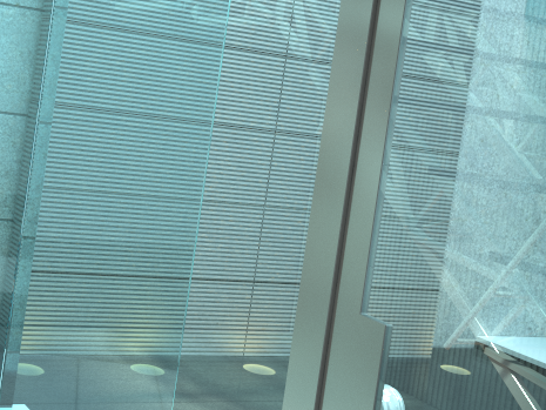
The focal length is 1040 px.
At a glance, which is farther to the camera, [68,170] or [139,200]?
[68,170]

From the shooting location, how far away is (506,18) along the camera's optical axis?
0.93 meters

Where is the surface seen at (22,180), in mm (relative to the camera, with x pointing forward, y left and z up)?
(1983, 483, 46)

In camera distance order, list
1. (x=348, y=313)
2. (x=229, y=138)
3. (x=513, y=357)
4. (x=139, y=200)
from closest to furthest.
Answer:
(x=513, y=357)
(x=348, y=313)
(x=229, y=138)
(x=139, y=200)

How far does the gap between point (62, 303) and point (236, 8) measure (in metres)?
0.67

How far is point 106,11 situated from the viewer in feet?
5.58

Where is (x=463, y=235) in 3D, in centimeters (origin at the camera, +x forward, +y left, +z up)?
(97, -17, -3)

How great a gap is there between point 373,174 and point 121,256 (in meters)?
0.61

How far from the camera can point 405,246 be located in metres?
1.03

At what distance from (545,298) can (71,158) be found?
1.07m

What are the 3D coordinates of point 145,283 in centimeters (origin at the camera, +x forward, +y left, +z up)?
(151, 18, -11)

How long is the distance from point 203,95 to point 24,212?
70cm

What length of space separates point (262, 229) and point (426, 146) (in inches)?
11.8

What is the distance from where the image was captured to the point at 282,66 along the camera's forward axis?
4.07 ft

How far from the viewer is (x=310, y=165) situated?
118cm

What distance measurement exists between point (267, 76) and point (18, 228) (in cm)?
89

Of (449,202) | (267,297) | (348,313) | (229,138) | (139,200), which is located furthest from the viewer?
(139,200)

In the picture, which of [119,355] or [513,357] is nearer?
[513,357]

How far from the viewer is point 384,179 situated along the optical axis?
1.06m

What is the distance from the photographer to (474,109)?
96 centimetres

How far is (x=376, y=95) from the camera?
3.54 ft

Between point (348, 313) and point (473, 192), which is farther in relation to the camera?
point (348, 313)

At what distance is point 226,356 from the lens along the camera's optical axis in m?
1.30
